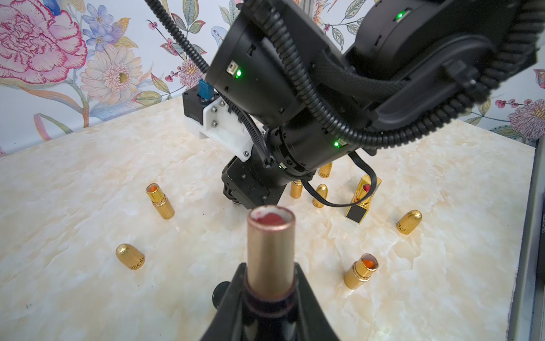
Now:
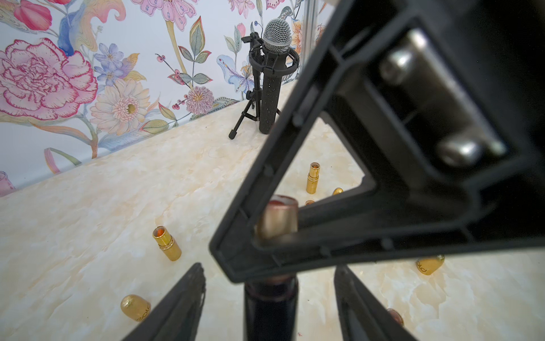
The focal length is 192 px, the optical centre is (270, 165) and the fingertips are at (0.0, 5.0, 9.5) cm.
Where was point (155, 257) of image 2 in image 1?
[148, 216]
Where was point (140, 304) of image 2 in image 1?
[134, 253]
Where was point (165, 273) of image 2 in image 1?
[158, 230]
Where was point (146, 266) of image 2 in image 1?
[140, 223]
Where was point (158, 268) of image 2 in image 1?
[152, 225]
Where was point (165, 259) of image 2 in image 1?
[159, 217]
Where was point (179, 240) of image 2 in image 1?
[172, 201]
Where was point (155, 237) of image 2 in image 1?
[148, 193]
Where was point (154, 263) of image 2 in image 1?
[148, 221]
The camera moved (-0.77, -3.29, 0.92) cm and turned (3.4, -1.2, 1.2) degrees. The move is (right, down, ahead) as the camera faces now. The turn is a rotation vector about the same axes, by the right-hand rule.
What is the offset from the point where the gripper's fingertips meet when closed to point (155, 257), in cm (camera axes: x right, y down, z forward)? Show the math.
Same point in image 1: (148, 216)
Lens distortion: small, but non-square pixels can throw off triangulation
Estimated depth ≈ 27.9 cm
Right of the camera ≈ -16.8 cm
Down from the camera ≈ 12.6 cm
From the fingertips = (right, down, depth) - fingertips = (-16.8, 12.6, 27.9) - (0.0, 5.0, 9.5) = (-16.8, 7.6, 18.4) cm
Would closing now pinch that exact spot? no
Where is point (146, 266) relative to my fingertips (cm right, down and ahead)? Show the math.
Same point in image 1: (140, 223)
Lens distortion: small, but non-square pixels can throw off triangulation
Estimated depth ≈ 27.0 cm
Right of the camera ≈ -17.4 cm
Down from the camera ≈ 13.3 cm
From the fingertips = (right, down, depth) - fingertips = (-17.4, 13.3, 27.0) - (0.0, 5.0, 9.5) = (-17.4, 8.3, 17.5) cm
Would closing now pinch that exact spot? no
